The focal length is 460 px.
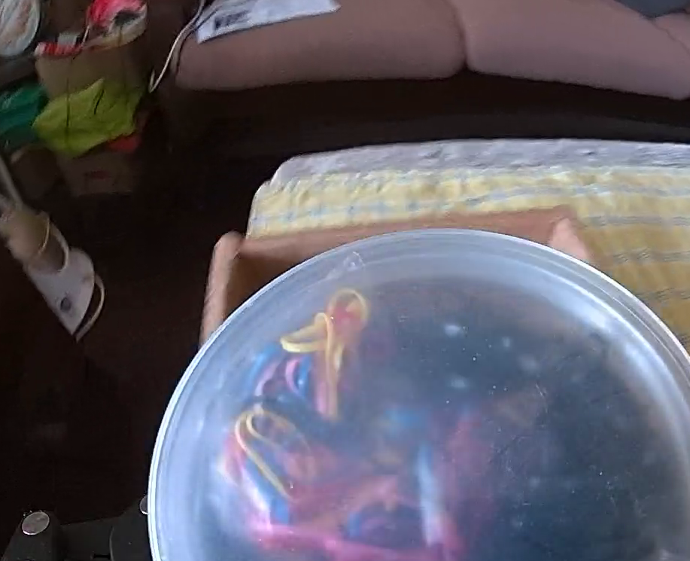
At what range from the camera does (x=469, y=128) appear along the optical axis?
97.9 cm

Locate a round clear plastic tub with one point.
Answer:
(442, 495)

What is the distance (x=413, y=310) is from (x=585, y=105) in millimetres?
1086

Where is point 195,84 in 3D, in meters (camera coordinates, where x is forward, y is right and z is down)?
(0.873, -0.326, -0.397)

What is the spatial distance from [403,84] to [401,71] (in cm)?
4.0

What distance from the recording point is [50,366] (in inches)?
27.79

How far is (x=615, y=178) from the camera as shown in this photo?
0.437m

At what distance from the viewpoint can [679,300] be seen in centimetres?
32.8

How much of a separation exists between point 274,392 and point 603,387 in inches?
1.83

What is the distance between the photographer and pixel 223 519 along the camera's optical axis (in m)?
0.057

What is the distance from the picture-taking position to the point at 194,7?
87.5 centimetres

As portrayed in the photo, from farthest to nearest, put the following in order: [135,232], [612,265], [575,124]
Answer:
[135,232], [575,124], [612,265]

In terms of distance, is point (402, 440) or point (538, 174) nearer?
point (402, 440)

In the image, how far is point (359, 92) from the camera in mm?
920

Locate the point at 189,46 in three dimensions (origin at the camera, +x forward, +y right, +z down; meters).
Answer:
(0.822, -0.336, -0.463)

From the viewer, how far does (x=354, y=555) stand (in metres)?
0.052

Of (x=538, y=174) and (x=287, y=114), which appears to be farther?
(x=287, y=114)

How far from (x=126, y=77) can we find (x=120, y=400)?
70.6cm
